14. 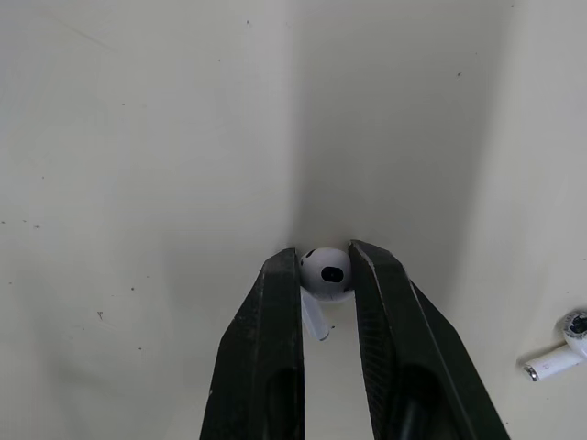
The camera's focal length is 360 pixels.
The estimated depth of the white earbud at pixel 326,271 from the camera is 9 cm.
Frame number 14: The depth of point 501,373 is 13 cm.
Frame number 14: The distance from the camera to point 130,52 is 8 cm.
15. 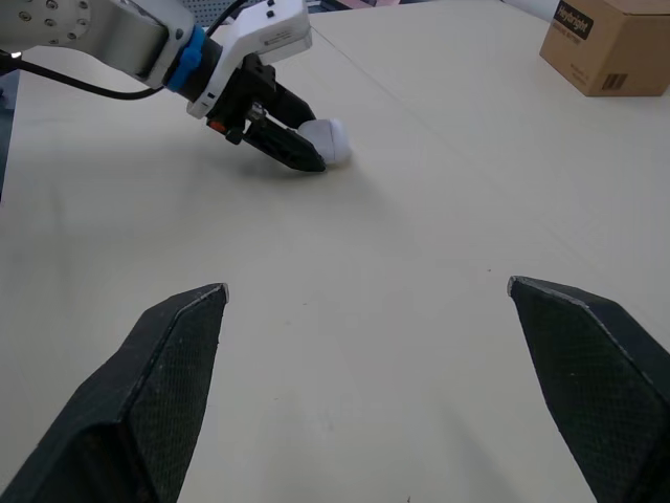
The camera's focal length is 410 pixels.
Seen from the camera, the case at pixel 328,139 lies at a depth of 36 cm.
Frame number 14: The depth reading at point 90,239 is 10 cm.
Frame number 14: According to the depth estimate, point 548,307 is 12 cm from the camera.
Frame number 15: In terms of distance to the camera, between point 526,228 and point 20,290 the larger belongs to point 526,228.
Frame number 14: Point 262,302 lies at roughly 7 cm from the camera.
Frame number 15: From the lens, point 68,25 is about 26 cm away.
